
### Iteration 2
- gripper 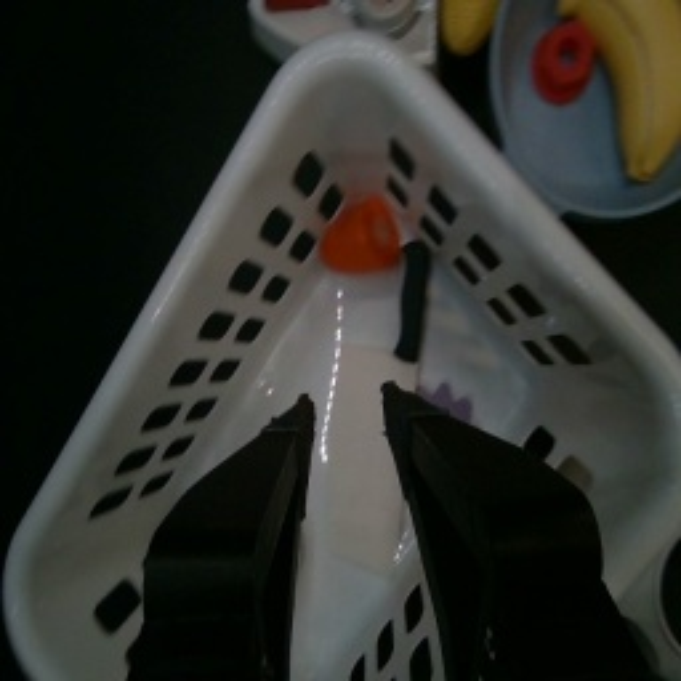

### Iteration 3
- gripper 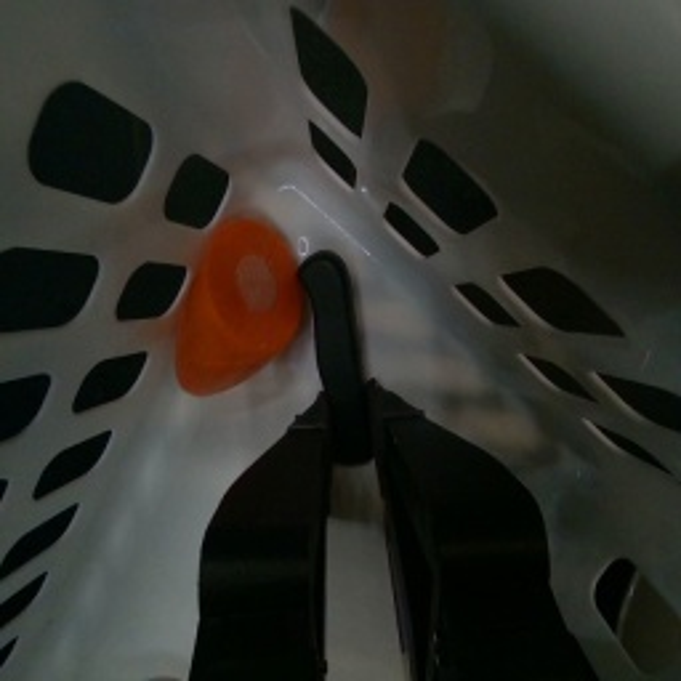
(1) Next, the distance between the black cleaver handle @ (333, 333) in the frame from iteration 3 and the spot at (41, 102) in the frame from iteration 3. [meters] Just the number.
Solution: 0.086
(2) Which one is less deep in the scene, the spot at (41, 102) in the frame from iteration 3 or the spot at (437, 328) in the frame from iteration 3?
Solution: spot at (41, 102) in the frame from iteration 3
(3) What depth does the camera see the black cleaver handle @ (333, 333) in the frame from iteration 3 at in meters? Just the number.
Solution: 0.134
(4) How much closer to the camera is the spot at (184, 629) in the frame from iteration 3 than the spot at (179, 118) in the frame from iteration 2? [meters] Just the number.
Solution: 0.137
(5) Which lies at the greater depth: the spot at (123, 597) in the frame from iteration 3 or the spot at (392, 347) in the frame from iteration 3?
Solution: spot at (123, 597) in the frame from iteration 3
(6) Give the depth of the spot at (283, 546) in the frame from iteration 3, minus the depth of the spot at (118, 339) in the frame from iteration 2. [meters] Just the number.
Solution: -0.244
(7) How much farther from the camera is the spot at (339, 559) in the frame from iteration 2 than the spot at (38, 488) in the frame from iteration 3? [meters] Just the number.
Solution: 0.161
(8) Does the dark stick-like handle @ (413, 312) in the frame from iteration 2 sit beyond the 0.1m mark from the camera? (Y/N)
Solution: Y
